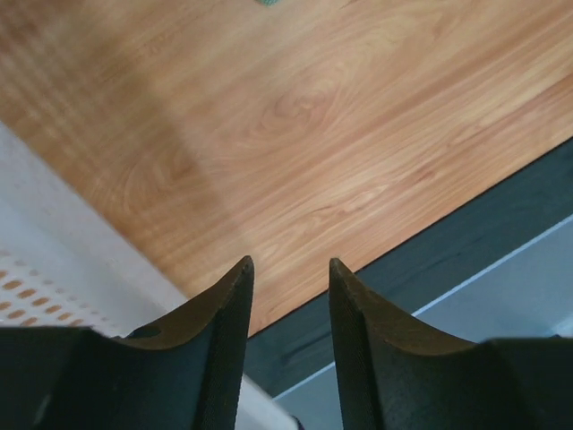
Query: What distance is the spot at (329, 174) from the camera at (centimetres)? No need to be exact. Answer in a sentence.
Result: The distance from the camera to the spot at (329, 174) is 24 centimetres.
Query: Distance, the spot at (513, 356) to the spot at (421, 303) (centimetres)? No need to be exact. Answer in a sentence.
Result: The spot at (513, 356) and the spot at (421, 303) sit about 38 centimetres from each other.
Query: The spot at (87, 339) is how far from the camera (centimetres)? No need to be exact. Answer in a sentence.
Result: The camera is separated from the spot at (87, 339) by 3 centimetres.
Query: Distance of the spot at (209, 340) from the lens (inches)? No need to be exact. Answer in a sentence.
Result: The distance between the lens and the spot at (209, 340) is 3 inches.
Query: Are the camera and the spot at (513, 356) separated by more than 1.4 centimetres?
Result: yes
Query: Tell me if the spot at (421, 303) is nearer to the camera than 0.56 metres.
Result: yes
